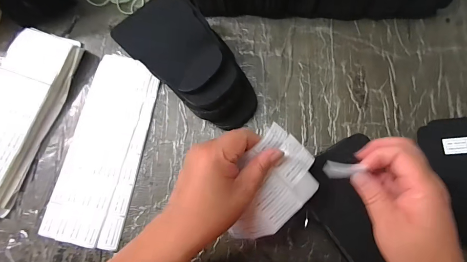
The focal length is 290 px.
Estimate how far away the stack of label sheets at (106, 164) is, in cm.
41.7
